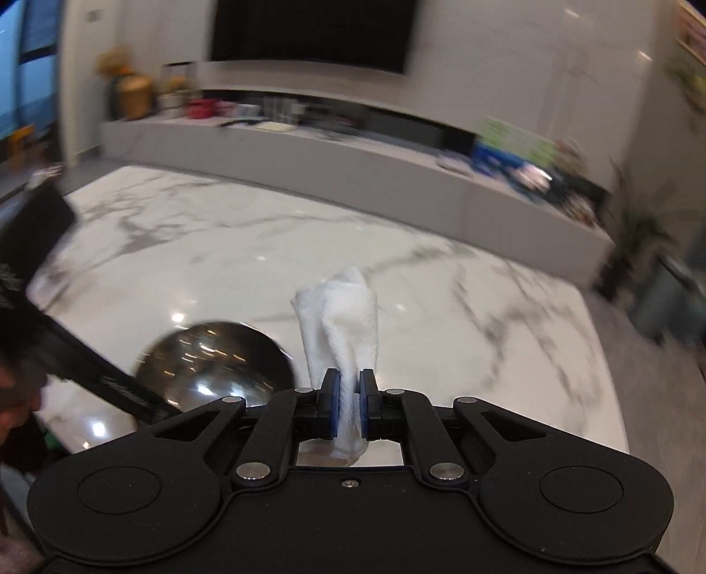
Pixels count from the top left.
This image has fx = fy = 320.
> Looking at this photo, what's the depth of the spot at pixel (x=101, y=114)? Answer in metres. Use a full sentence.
The spot at pixel (x=101, y=114) is at a depth of 1.78 meters.
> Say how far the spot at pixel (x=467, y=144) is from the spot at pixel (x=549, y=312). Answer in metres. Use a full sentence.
The estimated distance from the spot at pixel (x=549, y=312) to the spot at pixel (x=467, y=144) is 1.29 meters.
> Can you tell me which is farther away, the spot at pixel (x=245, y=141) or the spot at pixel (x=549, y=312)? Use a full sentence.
Between the spot at pixel (x=245, y=141) and the spot at pixel (x=549, y=312), the object deeper in the scene is the spot at pixel (x=245, y=141).
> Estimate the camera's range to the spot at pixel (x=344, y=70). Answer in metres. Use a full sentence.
The camera is separated from the spot at pixel (x=344, y=70) by 1.40 meters.
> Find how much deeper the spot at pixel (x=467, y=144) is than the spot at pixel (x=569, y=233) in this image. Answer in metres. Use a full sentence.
The distance from the camera to the spot at pixel (x=467, y=144) exceeds that to the spot at pixel (x=569, y=233) by 0.20 meters.
